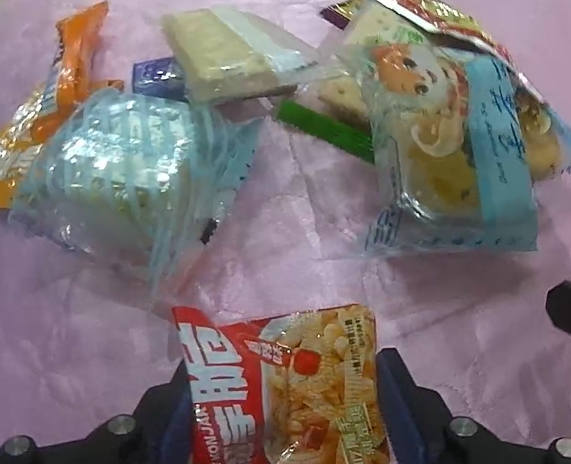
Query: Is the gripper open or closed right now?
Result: Partly open, around a packet
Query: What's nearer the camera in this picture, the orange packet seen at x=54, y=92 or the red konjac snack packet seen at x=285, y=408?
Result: the red konjac snack packet
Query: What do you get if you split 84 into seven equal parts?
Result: Each part would be 12.
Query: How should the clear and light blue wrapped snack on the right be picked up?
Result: Gently, without crushing it
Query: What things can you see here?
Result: Several wrapped snacks, a red packet, an orange packet, a green strip and dark gripper fingers on a pinkish surface.
